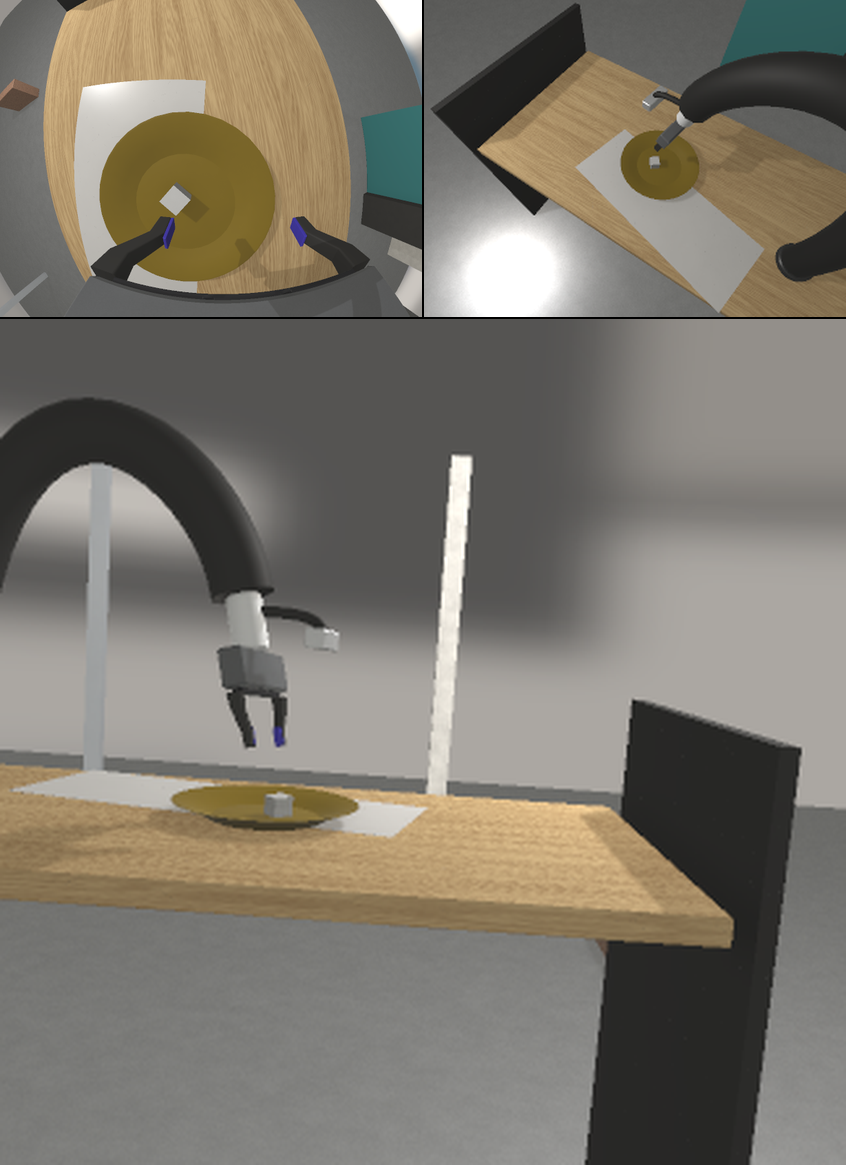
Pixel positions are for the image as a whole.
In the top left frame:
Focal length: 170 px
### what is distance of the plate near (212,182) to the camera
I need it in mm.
211 millimetres from the camera.

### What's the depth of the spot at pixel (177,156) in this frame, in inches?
Its depth is about 8.2 inches.

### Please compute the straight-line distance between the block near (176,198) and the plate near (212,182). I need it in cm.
Best guess: 5.1 centimetres.

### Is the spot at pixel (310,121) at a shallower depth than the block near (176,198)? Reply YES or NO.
NO.

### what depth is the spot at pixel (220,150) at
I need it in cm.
About 20.5 centimetres from the camera.

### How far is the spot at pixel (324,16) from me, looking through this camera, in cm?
The depth is 93.6 centimetres.

